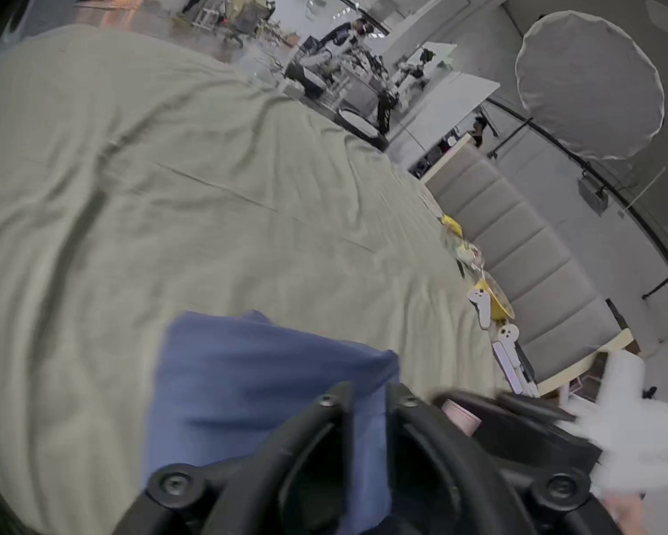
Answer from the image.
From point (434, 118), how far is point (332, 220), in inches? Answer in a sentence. They're about 124.0 inches apart.
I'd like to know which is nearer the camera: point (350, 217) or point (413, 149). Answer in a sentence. It's point (350, 217).
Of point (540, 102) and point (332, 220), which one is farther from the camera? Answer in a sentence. Point (540, 102) lies farther out.
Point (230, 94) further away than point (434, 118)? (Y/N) N
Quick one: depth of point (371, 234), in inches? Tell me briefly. 19.2 inches.
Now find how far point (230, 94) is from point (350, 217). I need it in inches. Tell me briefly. Best guess: 17.6 inches.
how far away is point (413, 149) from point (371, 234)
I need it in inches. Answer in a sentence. That's roughly 112.6 inches.
